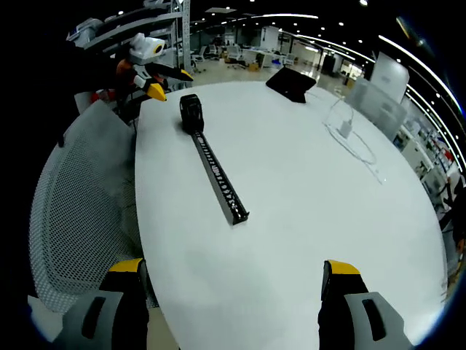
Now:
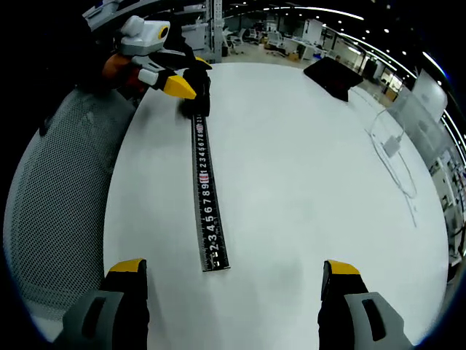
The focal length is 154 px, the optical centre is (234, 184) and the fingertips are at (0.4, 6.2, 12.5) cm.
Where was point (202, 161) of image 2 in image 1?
[214, 167]
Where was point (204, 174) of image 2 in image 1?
[219, 177]
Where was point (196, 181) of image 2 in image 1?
[215, 183]
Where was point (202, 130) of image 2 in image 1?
[202, 141]
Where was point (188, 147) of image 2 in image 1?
[195, 156]
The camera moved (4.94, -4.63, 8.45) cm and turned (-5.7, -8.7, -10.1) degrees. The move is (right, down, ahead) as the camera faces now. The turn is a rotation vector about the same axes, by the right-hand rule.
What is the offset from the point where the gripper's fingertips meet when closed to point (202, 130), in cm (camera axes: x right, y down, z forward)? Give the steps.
Match in image 1: (202, 141)
Lens distortion: small
Corrected for the turn = (202, 141) rotated by (5.7, 8.7, 10.1) degrees = (235, 122)
Disparity in x = 235 - 202 = 33 px
Pixels from centre = 235 - 234 = 1 px
Depth = (focal length * move right - pixels from centre * move ahead) / disparity = (154 * 4.94 - 1 * 8.45) / 33 = (760.76 - 8.45) / 33 = 752.31 / 33 = 22.8 cm
Right of the camera ≈ -5.1 cm
Down from the camera ≈ -8.6 cm
Offset = (right, down, depth) - fingertips = (-5.1, -8.6, 22.8) - (0.4, 6.2, 12.5) = (-5.5, -14.8, 10.3) cm
Between the fingers? no
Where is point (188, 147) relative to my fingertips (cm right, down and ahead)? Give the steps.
Match in image 1: (195, 156)
Lens distortion: small
Corrected for the turn = (195, 156) rotated by (5.7, 8.7, 10.1) degrees = (225, 136)
Disparity in x = 225 - 188 = 37 px
Pixels from centre = 225 - 234 = -9 px
Depth = (focal length * move right - pixels from centre * move ahead) / disparity = (154 * 4.94 - (-9) * 8.45) / 37 = (760.76 - (-76.05)) / 37 = 836.81 / 37 = 22.6 cm
Right of the camera ≈ -7.2 cm
Down from the camera ≈ -5.7 cm
Offset = (right, down, depth) - fingertips = (-7.2, -5.7, 22.6) - (0.4, 6.2, 12.5) = (-7.6, -11.9, 10.1) cm
Between the fingers? no
